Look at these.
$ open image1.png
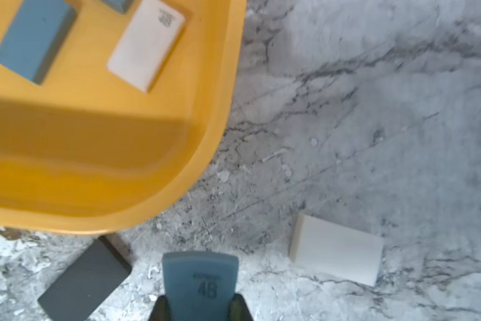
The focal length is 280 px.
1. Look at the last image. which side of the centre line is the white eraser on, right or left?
Left
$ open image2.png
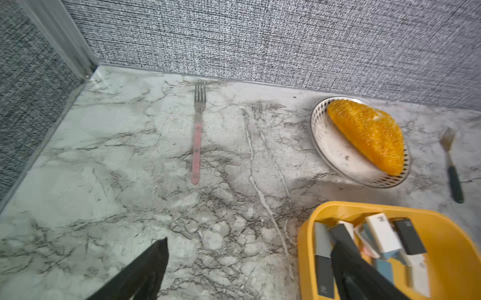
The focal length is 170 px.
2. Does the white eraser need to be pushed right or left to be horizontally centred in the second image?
Left
